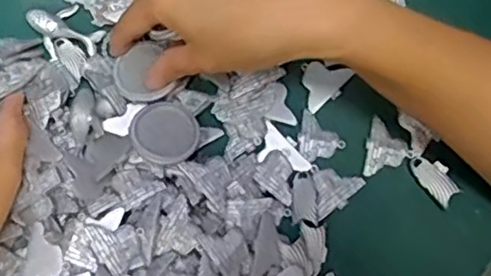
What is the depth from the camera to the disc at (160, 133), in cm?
34.9
